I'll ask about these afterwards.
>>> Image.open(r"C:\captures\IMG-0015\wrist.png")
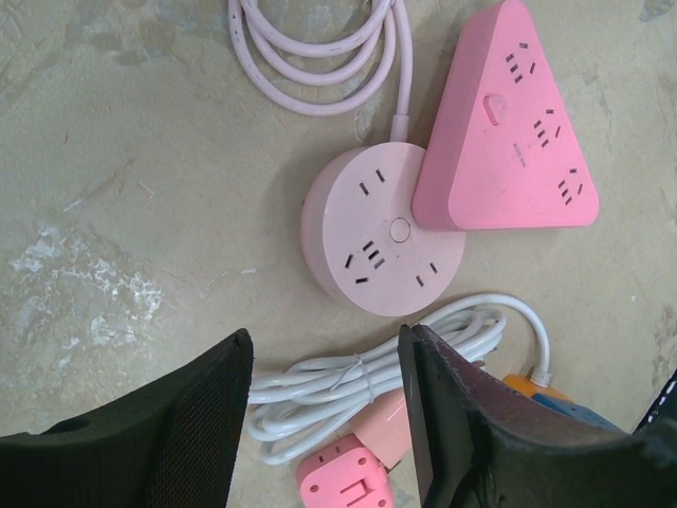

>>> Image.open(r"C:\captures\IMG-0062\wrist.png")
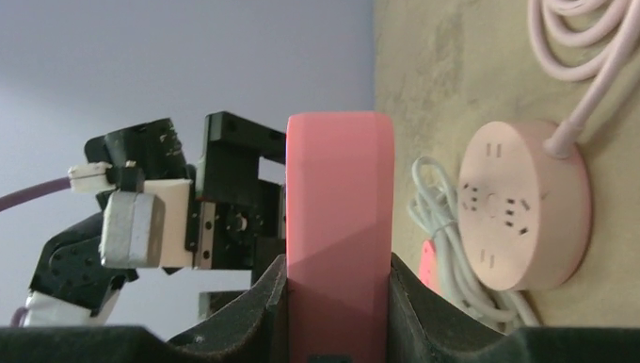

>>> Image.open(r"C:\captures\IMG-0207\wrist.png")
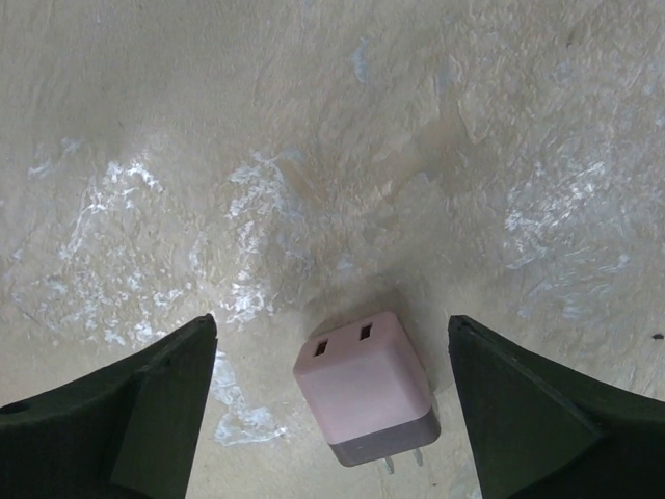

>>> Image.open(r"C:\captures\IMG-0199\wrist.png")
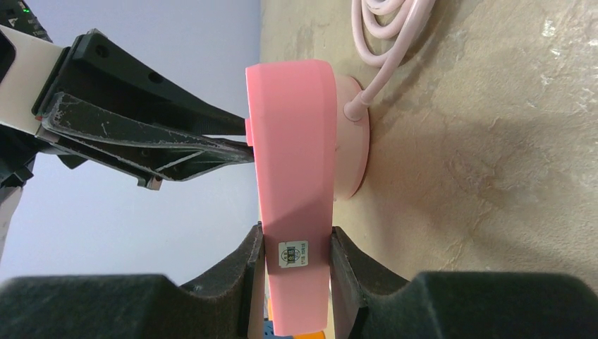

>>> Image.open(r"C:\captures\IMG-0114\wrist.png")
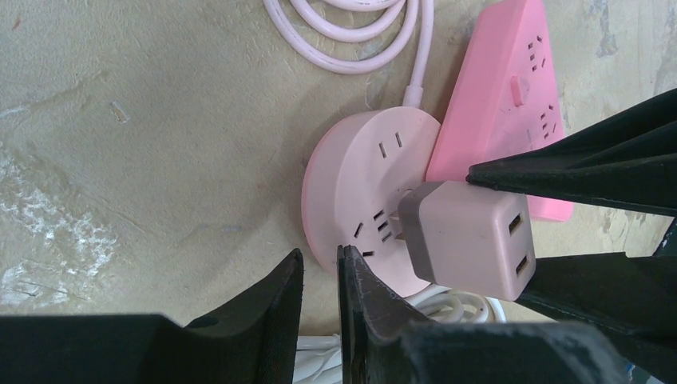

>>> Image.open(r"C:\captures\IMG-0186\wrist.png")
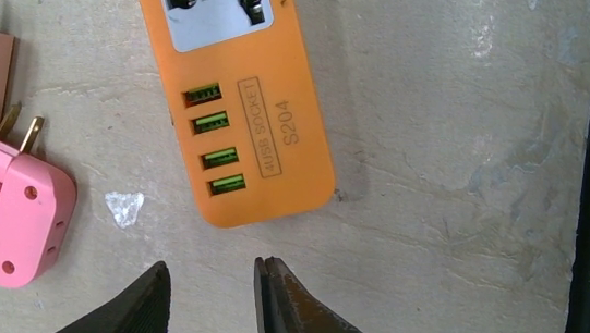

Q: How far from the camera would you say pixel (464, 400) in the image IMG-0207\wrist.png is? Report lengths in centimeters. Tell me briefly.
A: About 13.0 centimeters from the camera.
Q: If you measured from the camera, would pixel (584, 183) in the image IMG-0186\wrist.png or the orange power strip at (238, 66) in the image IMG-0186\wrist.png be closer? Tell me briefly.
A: The orange power strip at (238, 66) in the image IMG-0186\wrist.png is in front.
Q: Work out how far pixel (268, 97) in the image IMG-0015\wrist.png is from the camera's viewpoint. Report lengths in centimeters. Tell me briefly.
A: I'd say 26.0 centimeters.
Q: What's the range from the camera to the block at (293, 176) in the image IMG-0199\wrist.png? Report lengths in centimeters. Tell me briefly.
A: Its depth is about 11.2 centimeters.
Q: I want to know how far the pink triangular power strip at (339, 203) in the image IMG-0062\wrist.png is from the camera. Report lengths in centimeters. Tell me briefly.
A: 11.4 centimeters from the camera.
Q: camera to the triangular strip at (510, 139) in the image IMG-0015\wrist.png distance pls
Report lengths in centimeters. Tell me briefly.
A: 25.1 centimeters, roughly.
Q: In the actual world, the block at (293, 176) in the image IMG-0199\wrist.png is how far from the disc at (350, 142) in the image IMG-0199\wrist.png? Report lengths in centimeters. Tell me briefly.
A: Looks like 10.5 centimeters.
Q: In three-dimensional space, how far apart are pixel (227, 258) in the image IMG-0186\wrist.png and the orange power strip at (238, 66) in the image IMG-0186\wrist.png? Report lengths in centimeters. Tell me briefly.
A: Roughly 8.3 centimeters in a straight line.
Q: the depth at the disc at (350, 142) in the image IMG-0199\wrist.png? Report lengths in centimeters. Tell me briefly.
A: Estimated at 20.9 centimeters.
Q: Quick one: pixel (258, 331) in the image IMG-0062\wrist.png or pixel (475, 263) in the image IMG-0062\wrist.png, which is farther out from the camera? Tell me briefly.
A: I'd go with pixel (475, 263) in the image IMG-0062\wrist.png.
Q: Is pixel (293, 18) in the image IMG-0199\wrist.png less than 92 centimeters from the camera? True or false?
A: True
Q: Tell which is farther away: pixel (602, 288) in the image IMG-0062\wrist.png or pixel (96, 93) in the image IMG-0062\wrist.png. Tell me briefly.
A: My answer is pixel (96, 93) in the image IMG-0062\wrist.png.
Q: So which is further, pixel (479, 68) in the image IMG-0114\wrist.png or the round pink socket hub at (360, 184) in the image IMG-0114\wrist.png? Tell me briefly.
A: Pixel (479, 68) in the image IMG-0114\wrist.png is the farther one.
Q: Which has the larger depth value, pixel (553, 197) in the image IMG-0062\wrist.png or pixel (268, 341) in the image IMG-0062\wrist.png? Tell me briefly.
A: That would be pixel (553, 197) in the image IMG-0062\wrist.png.
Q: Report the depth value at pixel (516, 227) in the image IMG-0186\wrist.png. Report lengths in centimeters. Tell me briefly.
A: Its depth is about 18.8 centimeters.
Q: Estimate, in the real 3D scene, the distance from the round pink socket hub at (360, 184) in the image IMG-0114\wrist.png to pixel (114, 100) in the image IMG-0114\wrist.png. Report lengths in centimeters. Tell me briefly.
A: About 11.5 centimeters, straight-line.
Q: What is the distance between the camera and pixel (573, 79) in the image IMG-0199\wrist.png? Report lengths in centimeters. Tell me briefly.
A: I'd say 9.1 centimeters.
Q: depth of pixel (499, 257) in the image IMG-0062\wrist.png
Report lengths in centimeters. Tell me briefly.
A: Roughly 22.6 centimeters.
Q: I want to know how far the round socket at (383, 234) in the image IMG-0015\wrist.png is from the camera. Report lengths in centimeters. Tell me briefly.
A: Its depth is about 25.6 centimeters.
